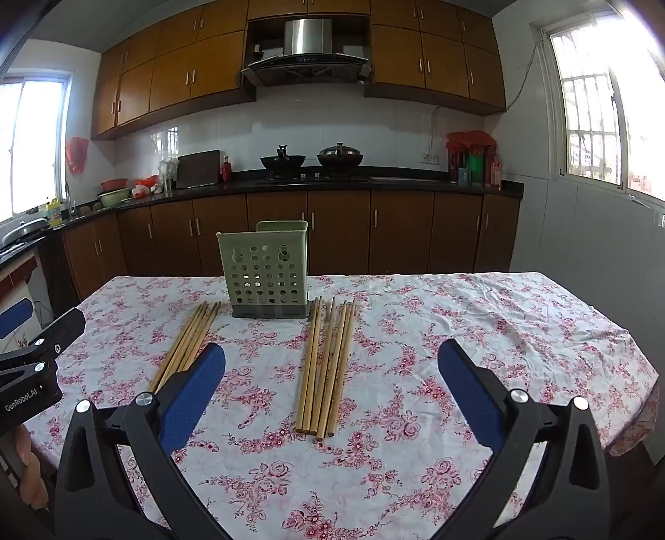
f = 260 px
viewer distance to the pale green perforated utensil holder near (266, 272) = 36.9 centimeters
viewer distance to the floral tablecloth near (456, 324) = 37.7 centimeters
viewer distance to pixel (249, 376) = 27.6 centimeters
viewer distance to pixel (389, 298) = 45.8 centimeters
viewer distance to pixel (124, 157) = 175.8 centimeters
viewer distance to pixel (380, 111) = 176.0 centimeters
